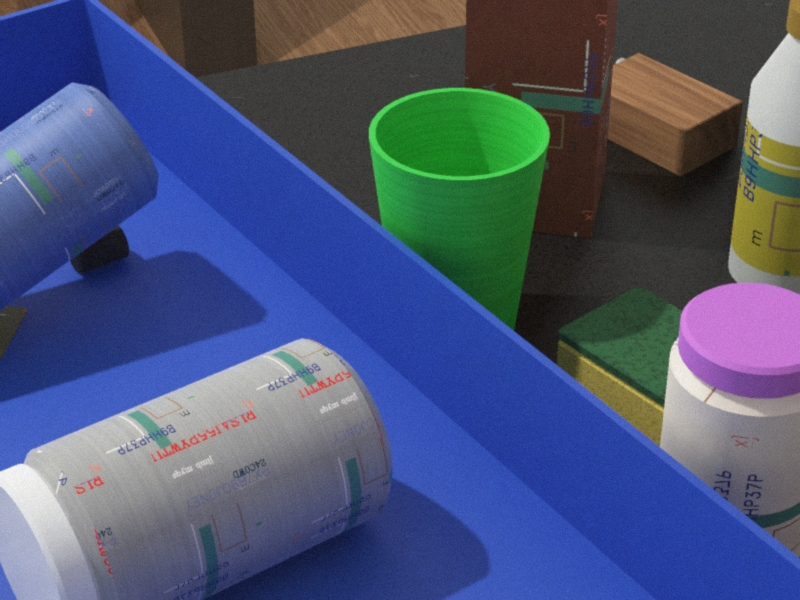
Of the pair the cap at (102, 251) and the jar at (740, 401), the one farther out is the cap.
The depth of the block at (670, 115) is 97.6 centimetres.
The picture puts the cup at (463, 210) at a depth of 78.2 centimetres.
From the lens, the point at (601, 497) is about 72.0 centimetres away.
